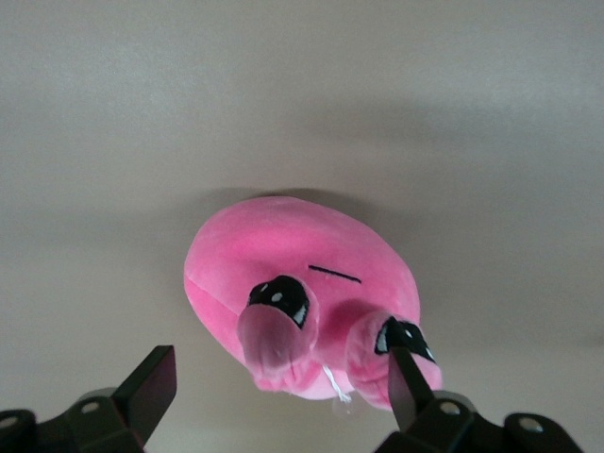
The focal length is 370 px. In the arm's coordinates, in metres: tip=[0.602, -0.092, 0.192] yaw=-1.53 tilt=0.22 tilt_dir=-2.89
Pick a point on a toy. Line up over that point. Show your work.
Toy: at (298, 288)
Where the gripper would land: (282, 360)
Offset right in the image ≈ 0.009 m
Offset up in the image ≈ 0.021 m
Image right, in the arm's axes = (cos(yaw), sin(yaw)) = (cos(-1.53), sin(-1.53)) = (0.041, -0.999)
Image up, in the arm's axes = (-sin(yaw), cos(yaw)) = (0.999, 0.041)
Move = offset right × image right + offset up × image up = 0.009 × (0.041, -0.999) + 0.021 × (0.999, 0.041) = (0.021, -0.008) m
Goal = tip + move = (0.602, -0.092) + (0.021, -0.008) = (0.623, -0.100) m
Distance to move = √(0.021² + (-0.008)²) = 0.022 m
Lined up already (within 0.02 m)? 0.022 ≥ 0.02, so no
